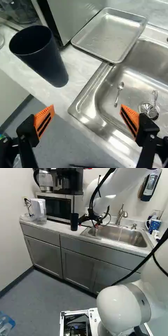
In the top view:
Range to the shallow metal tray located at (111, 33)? I'd estimate 40 cm.
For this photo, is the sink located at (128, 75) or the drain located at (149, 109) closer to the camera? The drain sits closer.
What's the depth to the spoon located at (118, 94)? That's 49 cm.
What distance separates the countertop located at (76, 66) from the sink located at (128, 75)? About 36 cm apart.
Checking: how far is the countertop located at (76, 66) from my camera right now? It's 34 cm away.
